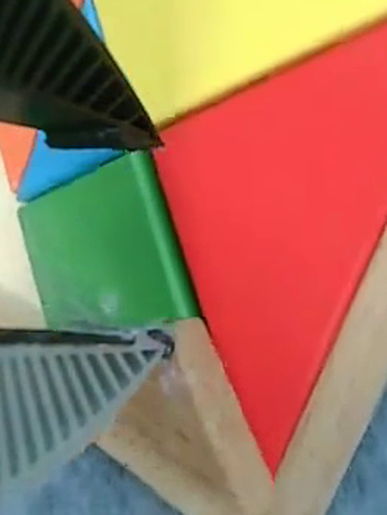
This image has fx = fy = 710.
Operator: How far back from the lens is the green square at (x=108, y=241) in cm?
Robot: Around 14.7cm.
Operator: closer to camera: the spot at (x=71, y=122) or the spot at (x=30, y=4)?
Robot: It looks like the spot at (x=30, y=4) is nearer.
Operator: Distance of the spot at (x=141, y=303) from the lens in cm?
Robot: 14.2cm or so.
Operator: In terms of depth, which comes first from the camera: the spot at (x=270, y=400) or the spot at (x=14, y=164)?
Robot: The spot at (x=270, y=400) is nearer.
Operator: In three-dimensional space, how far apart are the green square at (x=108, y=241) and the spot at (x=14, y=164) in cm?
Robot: Roughly 3.4cm in a straight line.
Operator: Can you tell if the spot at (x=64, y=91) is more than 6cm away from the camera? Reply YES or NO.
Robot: YES.
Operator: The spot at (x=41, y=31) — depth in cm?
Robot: Looks like 9.7cm.
